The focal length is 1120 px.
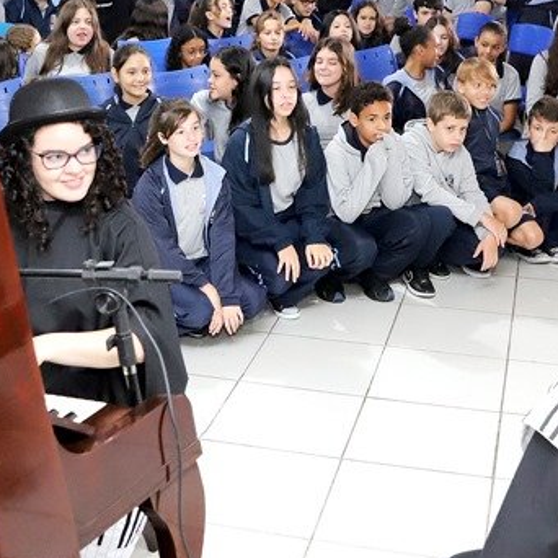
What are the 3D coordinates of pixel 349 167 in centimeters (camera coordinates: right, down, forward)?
(33, -53, 524)

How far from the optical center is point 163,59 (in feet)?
22.1

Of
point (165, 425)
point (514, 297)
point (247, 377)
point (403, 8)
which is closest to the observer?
point (165, 425)

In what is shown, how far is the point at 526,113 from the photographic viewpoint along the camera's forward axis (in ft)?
22.9

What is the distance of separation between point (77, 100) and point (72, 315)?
51cm

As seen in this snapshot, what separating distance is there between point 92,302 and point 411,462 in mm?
1571

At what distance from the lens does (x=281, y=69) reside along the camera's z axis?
15.9ft

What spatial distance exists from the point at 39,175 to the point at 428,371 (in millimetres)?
2318

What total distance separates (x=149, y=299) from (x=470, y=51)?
6.18 metres

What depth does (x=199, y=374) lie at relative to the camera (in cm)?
453

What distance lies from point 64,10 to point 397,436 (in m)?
3.49

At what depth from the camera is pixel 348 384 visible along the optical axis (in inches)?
175

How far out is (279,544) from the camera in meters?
3.40

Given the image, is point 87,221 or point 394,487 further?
point 394,487

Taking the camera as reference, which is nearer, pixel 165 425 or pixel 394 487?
pixel 165 425

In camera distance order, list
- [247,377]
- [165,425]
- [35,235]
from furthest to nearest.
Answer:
[247,377], [35,235], [165,425]

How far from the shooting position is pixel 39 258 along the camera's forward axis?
2746mm

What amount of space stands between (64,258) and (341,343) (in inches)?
89.1

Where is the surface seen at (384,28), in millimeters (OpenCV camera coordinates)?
(725, -1726, 7665)

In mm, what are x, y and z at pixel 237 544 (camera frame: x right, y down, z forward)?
(-126, 805, 3404)

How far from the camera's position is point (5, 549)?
172 centimetres

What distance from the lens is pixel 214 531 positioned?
347 centimetres

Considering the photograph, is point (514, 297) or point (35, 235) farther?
point (514, 297)
